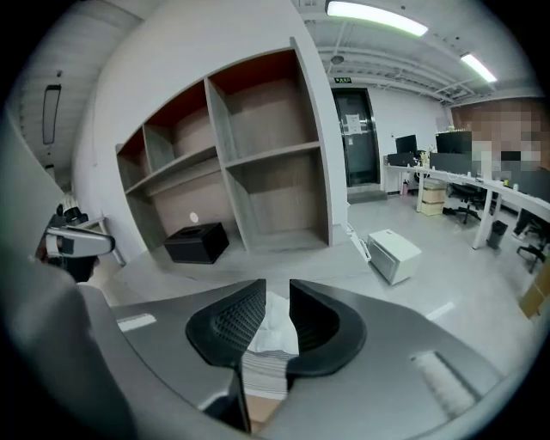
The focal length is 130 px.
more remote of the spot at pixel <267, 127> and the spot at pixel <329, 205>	The spot at pixel <267, 127>.
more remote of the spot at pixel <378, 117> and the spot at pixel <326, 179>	The spot at pixel <378, 117>.
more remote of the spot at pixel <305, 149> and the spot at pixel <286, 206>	The spot at pixel <286, 206>.
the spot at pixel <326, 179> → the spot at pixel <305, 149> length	8.5 centimeters.
